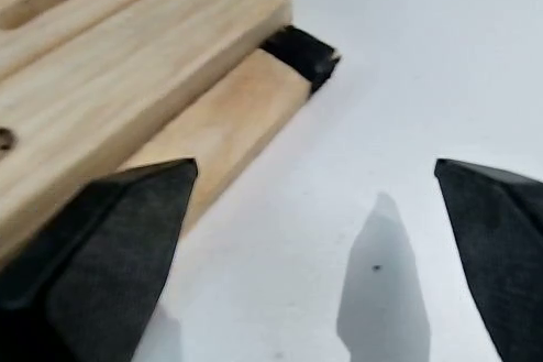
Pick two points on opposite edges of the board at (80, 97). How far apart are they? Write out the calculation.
Actual size ≈ 3.7 cm
Edge pixels: (46, 56), (127, 155)
Size in the image = √((127 − 46)² + (155 − 56)²) = 128 px
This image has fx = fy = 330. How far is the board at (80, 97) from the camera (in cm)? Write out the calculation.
Depth = focal length × actual size ÷ size in the image = 330 × 3.7 ÷ 128 = 9.5 cm
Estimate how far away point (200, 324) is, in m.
0.093
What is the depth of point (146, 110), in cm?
9.8
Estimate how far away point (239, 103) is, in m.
0.118
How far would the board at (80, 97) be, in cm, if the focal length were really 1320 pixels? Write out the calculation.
Depth = focal length × actual size ÷ size in the image = 1320 × 3.7 ÷ 128 = 38.2 cm
